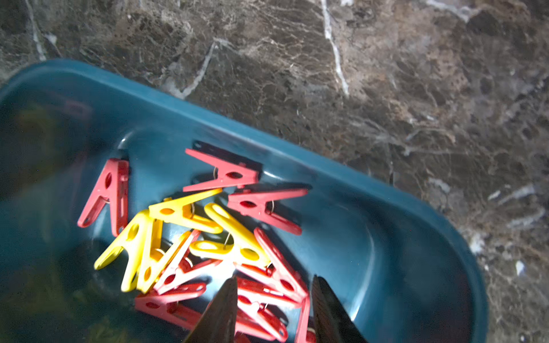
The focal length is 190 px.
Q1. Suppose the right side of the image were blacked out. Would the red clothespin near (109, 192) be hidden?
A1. no

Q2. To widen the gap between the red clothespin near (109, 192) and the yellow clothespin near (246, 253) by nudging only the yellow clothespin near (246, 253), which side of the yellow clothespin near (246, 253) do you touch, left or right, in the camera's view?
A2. left

